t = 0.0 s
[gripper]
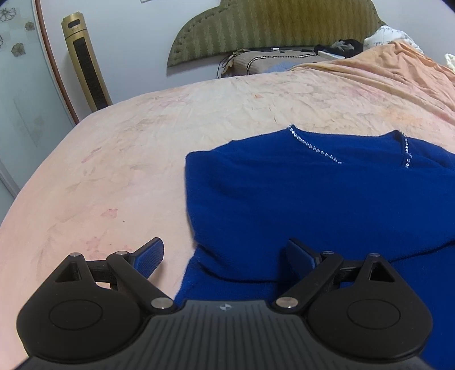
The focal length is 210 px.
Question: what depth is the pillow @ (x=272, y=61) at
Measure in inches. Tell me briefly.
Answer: Approximately 32.7 in.

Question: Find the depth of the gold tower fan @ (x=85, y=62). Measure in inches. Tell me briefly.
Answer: The camera is 30.9 in from the gold tower fan @ (x=85, y=62).

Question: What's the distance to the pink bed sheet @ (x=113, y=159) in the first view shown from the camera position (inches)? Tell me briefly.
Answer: 12.8 in.

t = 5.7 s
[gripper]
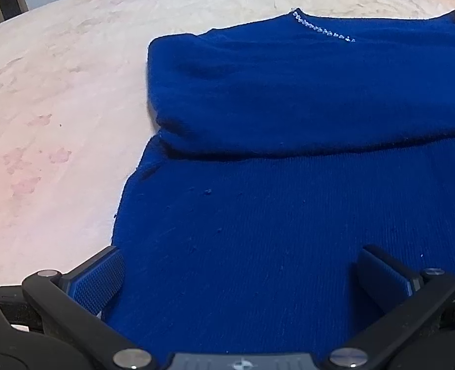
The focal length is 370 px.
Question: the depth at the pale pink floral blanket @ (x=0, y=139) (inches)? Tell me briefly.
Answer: I'd estimate 10.9 in.

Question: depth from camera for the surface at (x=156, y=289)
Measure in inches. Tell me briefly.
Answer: Maybe 6.2 in.

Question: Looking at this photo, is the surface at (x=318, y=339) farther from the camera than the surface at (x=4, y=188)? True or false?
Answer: False

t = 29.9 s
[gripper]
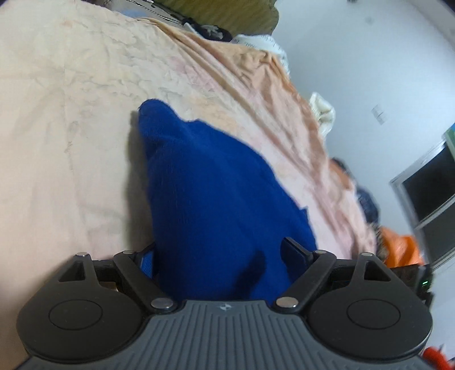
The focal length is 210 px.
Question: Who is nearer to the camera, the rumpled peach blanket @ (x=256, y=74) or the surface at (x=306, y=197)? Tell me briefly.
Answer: Going with the surface at (x=306, y=197).

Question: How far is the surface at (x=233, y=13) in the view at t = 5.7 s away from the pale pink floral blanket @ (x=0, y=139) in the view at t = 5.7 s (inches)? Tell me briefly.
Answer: My estimate is 11.3 in.

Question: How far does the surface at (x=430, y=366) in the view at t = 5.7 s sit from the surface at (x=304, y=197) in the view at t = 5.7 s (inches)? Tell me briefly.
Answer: Looks like 5.2 in.

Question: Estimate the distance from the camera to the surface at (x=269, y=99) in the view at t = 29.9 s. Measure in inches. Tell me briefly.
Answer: 23.4 in from the camera.

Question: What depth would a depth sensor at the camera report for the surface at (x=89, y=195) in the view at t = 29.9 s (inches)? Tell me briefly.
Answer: The depth is 5.0 in.

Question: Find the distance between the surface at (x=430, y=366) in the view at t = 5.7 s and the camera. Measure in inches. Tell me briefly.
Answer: Approximately 2.1 in.

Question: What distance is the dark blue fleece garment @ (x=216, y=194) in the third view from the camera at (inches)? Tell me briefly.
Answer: 5.4 in, roughly.

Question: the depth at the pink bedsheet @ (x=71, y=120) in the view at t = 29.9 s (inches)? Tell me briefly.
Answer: Approximately 5.5 in.

